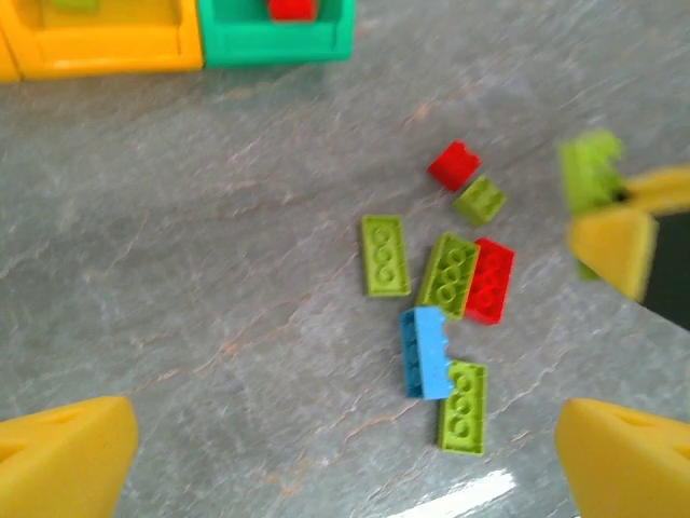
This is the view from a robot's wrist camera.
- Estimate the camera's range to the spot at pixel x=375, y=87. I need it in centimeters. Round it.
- Roughly 39 centimeters.
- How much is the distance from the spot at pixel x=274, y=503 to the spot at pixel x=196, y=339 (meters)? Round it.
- Roughly 0.12 meters.
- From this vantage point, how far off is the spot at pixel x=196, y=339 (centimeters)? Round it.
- Roughly 29 centimeters.
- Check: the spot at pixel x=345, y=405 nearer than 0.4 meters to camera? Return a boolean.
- True
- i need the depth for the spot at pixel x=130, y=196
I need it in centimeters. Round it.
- Roughly 31 centimeters.
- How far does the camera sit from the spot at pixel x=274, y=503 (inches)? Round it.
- Roughly 11 inches.
